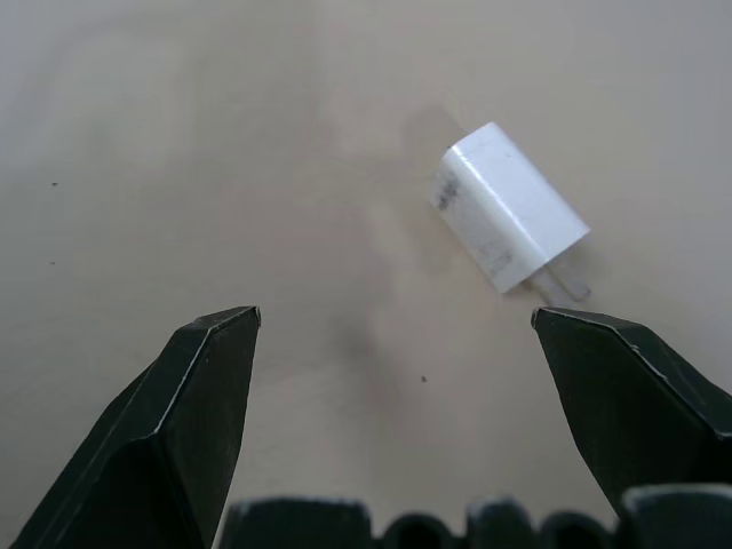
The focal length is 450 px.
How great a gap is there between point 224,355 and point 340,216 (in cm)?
6.0

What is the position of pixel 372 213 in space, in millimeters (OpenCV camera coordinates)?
(4, -17, 129)

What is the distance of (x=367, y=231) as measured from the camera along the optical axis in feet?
0.417

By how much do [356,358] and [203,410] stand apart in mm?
51

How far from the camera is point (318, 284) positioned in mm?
120

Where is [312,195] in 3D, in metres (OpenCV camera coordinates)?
(-0.013, -0.022, 0.129)

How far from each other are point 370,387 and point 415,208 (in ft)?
0.171

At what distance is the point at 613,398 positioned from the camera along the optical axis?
0.073 m

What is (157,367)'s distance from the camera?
6.7 centimetres

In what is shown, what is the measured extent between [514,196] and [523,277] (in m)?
0.019

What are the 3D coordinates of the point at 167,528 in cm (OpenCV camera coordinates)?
(-2.6, 3.5, 6.2)

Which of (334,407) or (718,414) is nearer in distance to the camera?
(718,414)

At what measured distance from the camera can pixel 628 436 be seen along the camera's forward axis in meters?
0.070

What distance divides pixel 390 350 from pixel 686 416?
0.218ft

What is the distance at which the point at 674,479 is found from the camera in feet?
0.205

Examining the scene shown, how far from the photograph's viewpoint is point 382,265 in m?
0.124

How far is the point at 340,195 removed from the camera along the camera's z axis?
12.9 centimetres

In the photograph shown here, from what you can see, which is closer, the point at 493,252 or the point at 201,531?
the point at 201,531

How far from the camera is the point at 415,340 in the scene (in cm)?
11.7

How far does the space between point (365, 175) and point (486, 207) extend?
4.1 centimetres

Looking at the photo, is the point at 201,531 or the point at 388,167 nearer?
the point at 201,531
